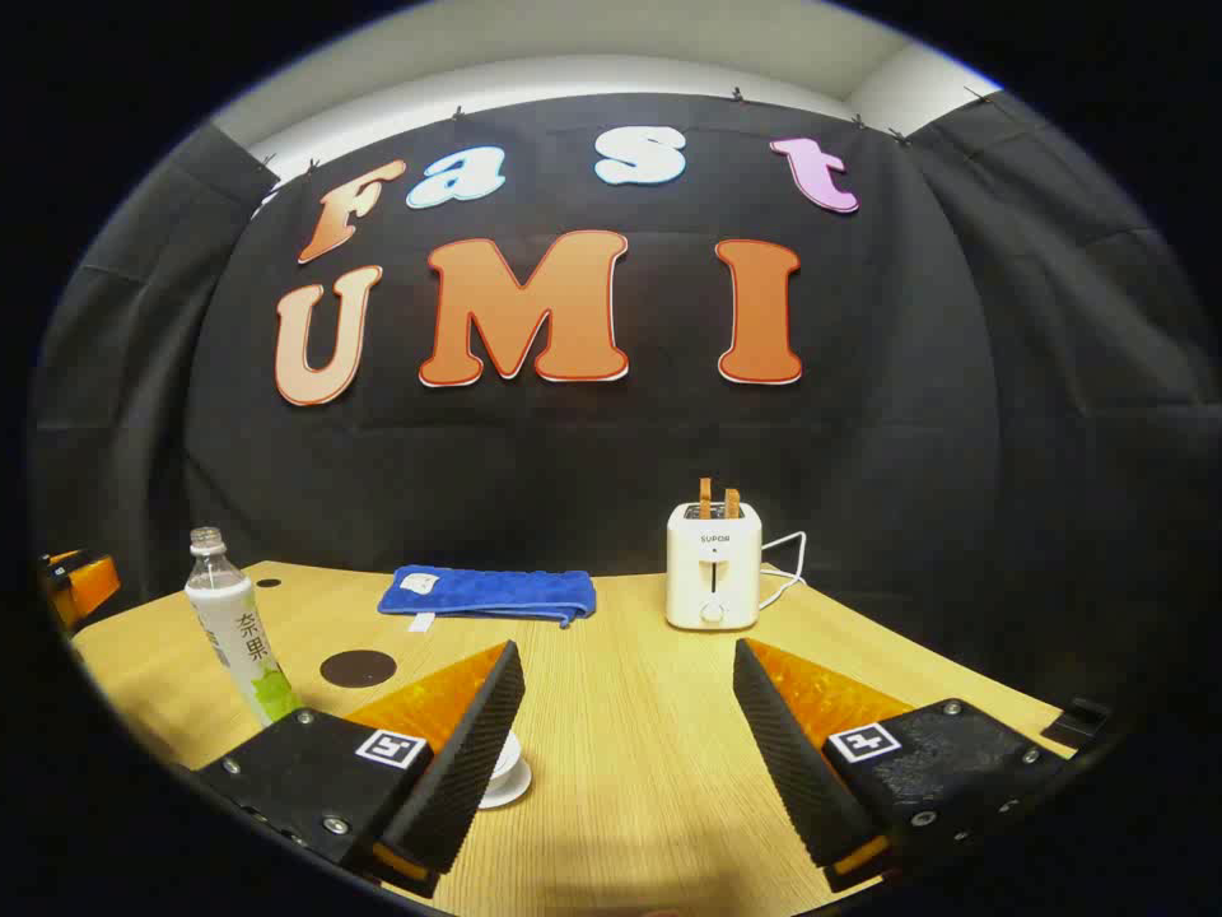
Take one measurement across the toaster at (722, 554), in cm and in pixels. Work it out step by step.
Actual size ≈ 12.4 cm
Opposite edges: (667, 553), (761, 555)
Size in the image = √((761 − 667)² + (555 − 553)²) = 94 px
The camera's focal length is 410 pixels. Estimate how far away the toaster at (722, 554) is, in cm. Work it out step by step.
Distance from the camera = focal length × actual size / size in the image = 410 × 12.4 / 94 = 54.1 cm
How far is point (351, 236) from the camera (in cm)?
63.3
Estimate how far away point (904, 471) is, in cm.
69.4
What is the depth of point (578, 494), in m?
0.73
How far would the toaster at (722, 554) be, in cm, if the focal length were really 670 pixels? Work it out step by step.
Distance from the camera = focal length × actual size / size in the image = 670 × 12.4 / 94 = 88.4 cm
